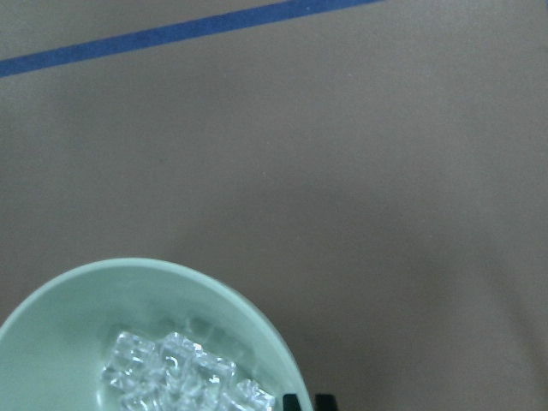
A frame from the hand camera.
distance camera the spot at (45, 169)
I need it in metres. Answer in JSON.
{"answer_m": 0.218}
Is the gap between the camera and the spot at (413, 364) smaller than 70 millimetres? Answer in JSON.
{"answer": false}
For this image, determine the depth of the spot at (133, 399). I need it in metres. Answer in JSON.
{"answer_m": 0.191}
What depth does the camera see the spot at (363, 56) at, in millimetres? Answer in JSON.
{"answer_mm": 195}
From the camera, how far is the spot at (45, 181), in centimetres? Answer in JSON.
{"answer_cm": 21.7}
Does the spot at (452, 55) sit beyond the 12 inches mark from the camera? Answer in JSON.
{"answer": false}
